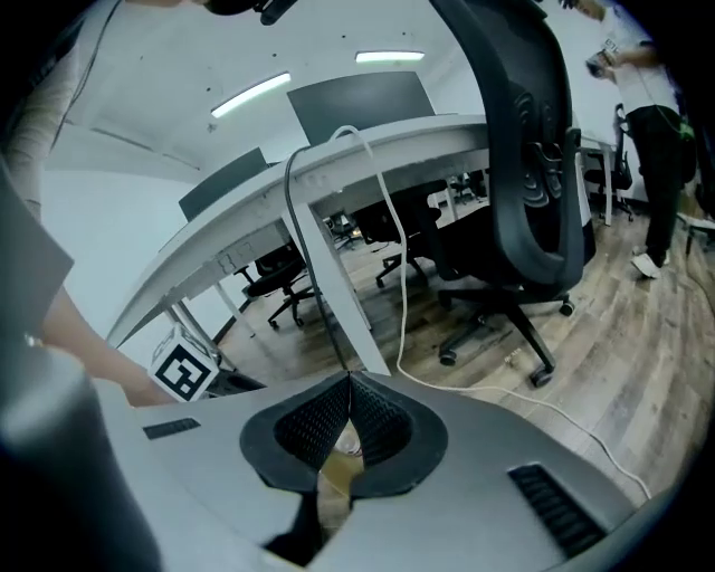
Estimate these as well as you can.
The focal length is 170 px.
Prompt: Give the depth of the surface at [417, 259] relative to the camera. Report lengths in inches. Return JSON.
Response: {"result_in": 61.6}

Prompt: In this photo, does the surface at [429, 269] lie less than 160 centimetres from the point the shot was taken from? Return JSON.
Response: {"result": true}

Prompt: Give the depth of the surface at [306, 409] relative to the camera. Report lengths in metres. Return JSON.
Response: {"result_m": 0.068}

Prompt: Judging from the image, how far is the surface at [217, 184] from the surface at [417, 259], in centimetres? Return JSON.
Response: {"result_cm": 164.6}

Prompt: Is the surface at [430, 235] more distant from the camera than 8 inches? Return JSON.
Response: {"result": true}

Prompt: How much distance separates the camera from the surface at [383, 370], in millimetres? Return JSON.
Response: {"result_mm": 443}

